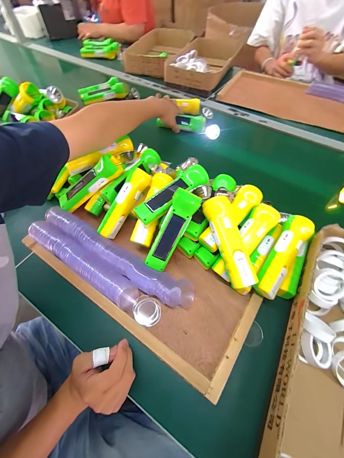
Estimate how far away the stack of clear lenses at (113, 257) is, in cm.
41.4
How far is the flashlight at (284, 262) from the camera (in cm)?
37.4
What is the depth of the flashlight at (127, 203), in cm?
43.0
